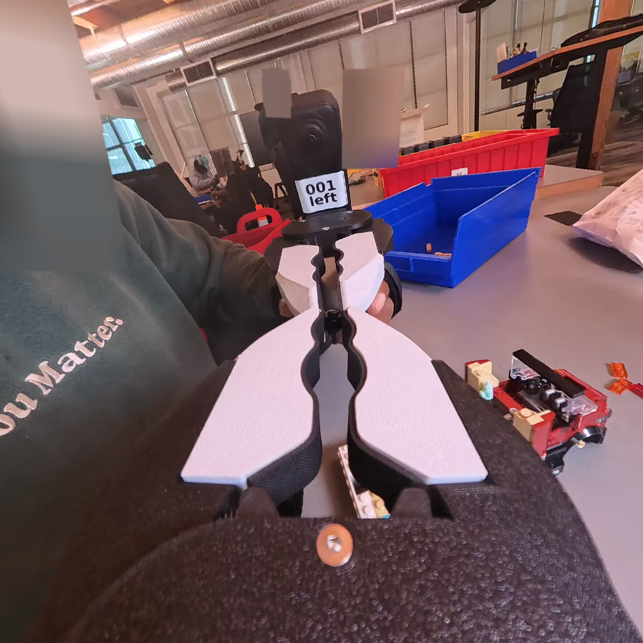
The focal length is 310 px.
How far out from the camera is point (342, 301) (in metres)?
0.15

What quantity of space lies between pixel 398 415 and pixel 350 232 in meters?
0.17

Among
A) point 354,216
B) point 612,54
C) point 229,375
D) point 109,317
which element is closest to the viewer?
point 229,375

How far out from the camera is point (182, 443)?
71 millimetres

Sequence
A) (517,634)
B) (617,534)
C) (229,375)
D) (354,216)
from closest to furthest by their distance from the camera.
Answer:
(517,634) → (229,375) → (617,534) → (354,216)

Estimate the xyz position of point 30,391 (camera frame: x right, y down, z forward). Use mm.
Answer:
(-176, 43, 193)

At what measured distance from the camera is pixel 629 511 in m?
0.16

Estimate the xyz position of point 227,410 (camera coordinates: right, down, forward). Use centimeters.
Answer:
(-2.4, 2.3, 7.9)

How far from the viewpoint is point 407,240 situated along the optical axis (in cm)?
63.6

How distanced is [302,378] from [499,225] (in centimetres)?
49.9

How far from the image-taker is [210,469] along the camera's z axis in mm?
65

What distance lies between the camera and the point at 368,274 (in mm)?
167

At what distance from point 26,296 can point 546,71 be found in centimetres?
388.2

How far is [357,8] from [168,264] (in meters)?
6.84

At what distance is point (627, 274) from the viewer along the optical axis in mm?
360

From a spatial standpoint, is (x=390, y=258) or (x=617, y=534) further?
(x=390, y=258)

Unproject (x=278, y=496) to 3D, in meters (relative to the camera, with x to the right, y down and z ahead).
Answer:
(-0.010, 0.041, 0.071)

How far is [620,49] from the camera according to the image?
2616 mm

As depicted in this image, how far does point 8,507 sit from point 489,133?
144.0 cm

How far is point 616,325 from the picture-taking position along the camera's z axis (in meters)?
0.29

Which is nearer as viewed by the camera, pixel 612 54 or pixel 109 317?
pixel 109 317

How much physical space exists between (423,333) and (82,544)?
348 mm
